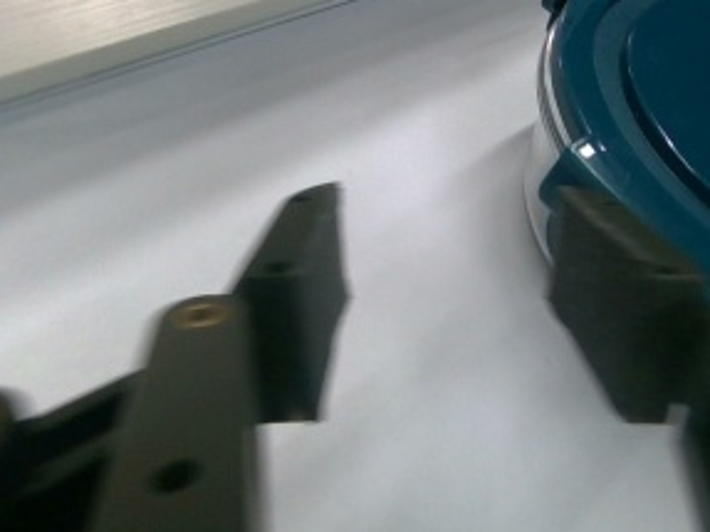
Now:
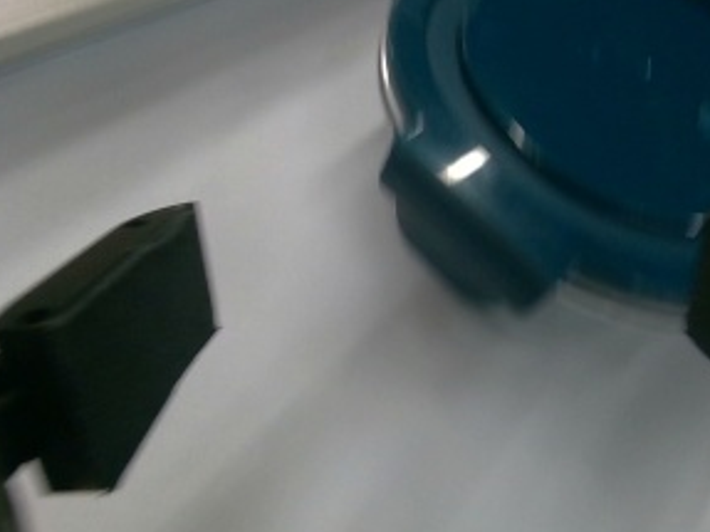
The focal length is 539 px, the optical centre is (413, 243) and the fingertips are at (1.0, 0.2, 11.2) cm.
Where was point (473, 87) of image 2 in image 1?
[639, 108]
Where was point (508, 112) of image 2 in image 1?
[672, 131]
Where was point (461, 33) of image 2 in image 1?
[626, 54]
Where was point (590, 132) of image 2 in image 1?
out of view
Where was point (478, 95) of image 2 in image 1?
[644, 116]
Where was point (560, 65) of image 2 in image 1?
out of view
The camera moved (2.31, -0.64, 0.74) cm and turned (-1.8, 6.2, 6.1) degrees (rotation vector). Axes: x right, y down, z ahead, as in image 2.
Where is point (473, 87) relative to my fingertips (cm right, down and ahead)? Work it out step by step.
In image 1: (639, 108)
Lens distortion: small
Without the rotation = (639, 108) rotated by (1.8, -6.2, -6.1) degrees = (559, 76)
Disparity in x = 559 - 473 = 86 px
Pixels from centre = 559 - 413 = 146 px
Depth = (focal length * move right - pixels from centre * move ahead) / disparity = (539 * 2.31 - 146 * 0.74) / 86 = (1245.09 - 108.04) / 86 = 1137.05 / 86 = 13.2 cm
Right of the camera = (x - centre x) * depth / focal length = (473 - 413) * 13.2 / 539 = 1.5 cm
Down from the camera = (y - centre y) * depth / focal length = (87 - 243) * 13.2 / 539 = -3.8 cm
Offset = (right, down, depth) - fingertips = (1.5, -3.8, 13.2) - (1.0, 0.2, 11.2) = (0.5, -4.0, 2.0) cm
Would closing now pinch that exact spot? no
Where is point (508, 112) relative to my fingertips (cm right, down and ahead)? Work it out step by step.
In image 1: (672, 131)
Lens distortion: small
Without the rotation = (672, 131) rotated by (1.8, -6.2, -6.1) degrees = (592, 95)
Disparity in x = 592 - 508 = 84 px
Pixels from centre = 592 - 413 = 179 px
Depth = (focal length * move right - pixels from centre * move ahead) / disparity = (539 * 2.31 - 179 * 0.74) / 84 = (1245.09 - 132.46) / 84 = 1112.63 / 84 = 13.2 cm
Right of the camera = (x - centre x) * depth / focal length = (508 - 413) * 13.2 / 539 = 2.3 cm
Down from the camera = (y - centre y) * depth / focal length = (112 - 243) * 13.2 / 539 = -3.2 cm
Offset = (right, down, depth) - fingertips = (2.3, -3.2, 13.2) - (1.0, 0.2, 11.2) = (1.3, -3.4, 2.0) cm
Would closing now pinch that exact spot? no
